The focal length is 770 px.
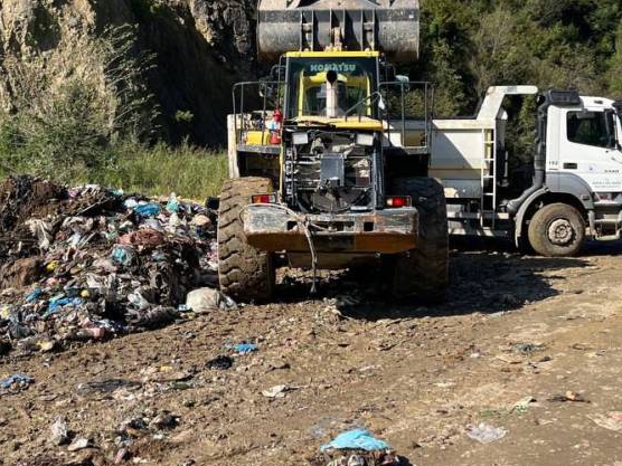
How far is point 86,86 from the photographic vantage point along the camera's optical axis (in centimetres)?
1596

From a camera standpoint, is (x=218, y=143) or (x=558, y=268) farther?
(x=218, y=143)

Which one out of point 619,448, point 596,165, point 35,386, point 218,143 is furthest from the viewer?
point 218,143

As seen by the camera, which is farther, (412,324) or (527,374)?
(412,324)

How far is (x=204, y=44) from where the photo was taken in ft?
74.4

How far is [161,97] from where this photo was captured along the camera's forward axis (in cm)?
1955

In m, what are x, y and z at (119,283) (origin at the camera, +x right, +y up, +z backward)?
(-1.92, -0.49, -7.68)

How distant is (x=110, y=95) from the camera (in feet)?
54.7

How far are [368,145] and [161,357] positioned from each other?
269 cm

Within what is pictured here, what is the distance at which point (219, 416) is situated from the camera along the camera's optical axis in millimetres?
4930

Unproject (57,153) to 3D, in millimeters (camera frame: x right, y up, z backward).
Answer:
(-4438, 1396, -13290)

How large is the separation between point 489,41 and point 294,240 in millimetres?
31862

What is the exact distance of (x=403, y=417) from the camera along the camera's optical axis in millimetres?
4877

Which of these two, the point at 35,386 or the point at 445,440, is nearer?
the point at 445,440

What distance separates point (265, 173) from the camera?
836 centimetres

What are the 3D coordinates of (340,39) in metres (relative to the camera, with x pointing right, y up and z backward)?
(0.38, 2.50, -9.77)

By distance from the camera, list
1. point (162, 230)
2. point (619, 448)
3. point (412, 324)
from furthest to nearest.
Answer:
1. point (162, 230)
2. point (412, 324)
3. point (619, 448)

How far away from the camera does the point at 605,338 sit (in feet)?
22.4

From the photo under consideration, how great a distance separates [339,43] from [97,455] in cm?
673

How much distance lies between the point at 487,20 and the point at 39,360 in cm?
3407

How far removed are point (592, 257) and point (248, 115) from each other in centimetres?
589

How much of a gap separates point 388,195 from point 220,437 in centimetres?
362

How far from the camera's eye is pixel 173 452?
14.4 feet
